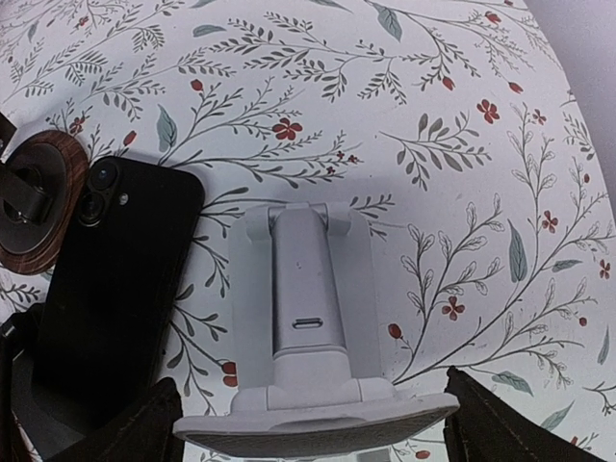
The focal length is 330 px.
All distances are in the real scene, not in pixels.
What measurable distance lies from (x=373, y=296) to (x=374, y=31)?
0.550 feet

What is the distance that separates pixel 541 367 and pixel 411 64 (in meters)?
0.200

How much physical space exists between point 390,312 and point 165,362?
0.113m

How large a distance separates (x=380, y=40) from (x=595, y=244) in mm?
199

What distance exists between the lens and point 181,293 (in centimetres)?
14.9

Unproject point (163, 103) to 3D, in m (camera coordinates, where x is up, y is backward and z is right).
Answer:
(0.074, -0.171, -0.086)

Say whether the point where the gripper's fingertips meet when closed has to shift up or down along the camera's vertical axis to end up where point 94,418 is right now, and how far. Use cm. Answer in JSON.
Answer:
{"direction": "down", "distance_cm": 4.2}

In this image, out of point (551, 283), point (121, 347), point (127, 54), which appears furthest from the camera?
point (127, 54)

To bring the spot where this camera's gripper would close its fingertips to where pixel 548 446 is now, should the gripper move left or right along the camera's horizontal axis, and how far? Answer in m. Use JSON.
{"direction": "right", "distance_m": 0.050}

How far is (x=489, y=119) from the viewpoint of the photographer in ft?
0.579

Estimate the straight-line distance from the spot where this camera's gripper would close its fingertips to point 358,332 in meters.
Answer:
0.059

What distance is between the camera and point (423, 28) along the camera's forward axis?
19.1 cm

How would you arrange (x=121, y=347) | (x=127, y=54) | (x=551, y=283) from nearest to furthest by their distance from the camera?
1. (x=121, y=347)
2. (x=551, y=283)
3. (x=127, y=54)

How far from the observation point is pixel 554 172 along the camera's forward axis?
0.562ft

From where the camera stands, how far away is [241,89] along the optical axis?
6.85 inches

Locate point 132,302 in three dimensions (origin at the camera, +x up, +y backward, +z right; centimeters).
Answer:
(-3.5, -13.6, -8.3)

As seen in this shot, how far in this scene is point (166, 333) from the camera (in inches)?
5.71

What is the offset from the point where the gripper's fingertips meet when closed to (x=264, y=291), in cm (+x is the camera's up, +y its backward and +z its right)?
(2.3, -5.8, -2.3)

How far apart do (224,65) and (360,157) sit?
0.100 metres

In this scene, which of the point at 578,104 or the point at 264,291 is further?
the point at 578,104

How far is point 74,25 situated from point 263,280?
0.264 metres

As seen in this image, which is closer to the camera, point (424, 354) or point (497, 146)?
point (424, 354)

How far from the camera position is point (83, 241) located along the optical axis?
0.140 metres

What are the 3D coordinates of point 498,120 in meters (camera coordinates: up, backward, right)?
(0.069, -0.177, 0.120)

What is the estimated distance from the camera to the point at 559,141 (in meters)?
0.177

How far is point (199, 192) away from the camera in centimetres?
15.3

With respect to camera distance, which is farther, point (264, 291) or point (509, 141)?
point (509, 141)
